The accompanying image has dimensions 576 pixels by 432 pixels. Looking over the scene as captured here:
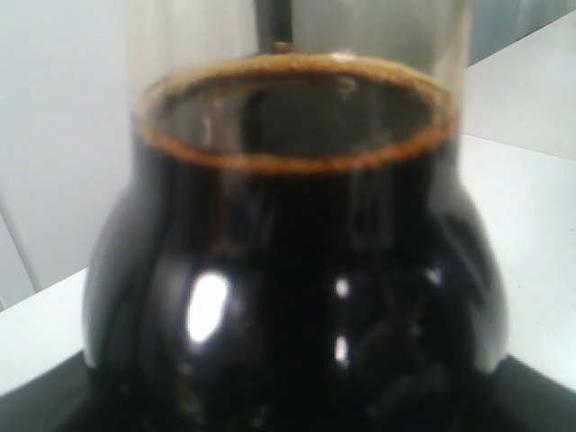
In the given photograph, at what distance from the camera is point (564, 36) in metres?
1.216

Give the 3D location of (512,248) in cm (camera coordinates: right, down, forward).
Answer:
(22.1, 5.2, 43.9)

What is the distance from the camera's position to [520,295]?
1.260 ft

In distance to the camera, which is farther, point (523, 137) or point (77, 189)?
point (77, 189)

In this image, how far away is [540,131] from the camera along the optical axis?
685mm

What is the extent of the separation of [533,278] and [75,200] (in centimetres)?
76.6

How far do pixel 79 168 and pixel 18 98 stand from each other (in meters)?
0.158

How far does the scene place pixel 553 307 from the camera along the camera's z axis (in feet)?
1.211

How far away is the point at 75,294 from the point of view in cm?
42.6

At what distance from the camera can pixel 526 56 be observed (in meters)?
1.072

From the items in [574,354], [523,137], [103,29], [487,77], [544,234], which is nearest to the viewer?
[574,354]

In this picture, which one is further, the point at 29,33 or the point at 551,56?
the point at 551,56

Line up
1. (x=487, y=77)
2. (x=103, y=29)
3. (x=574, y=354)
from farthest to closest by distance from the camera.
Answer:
(x=487, y=77)
(x=103, y=29)
(x=574, y=354)

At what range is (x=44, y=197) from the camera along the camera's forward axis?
0.803 m

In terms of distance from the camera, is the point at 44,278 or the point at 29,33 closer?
the point at 29,33

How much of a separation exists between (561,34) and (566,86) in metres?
0.504

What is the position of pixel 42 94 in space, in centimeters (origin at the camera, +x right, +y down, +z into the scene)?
(-40.6, -16.8, 74.4)

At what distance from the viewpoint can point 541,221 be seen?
47.4 cm

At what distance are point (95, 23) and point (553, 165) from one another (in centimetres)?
73.6

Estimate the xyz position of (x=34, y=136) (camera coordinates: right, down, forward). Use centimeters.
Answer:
(-42.7, -10.1, 75.7)

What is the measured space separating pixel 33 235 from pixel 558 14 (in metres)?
2.701

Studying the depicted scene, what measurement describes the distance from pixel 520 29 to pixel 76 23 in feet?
6.235

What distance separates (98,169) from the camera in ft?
2.800
